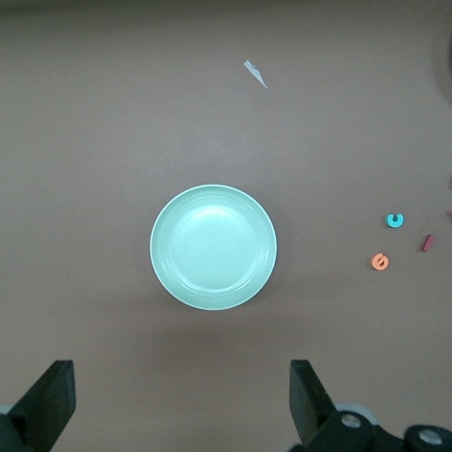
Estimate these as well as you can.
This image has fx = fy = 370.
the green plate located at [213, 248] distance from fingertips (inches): 17
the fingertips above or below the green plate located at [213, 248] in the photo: below
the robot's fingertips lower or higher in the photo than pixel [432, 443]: higher
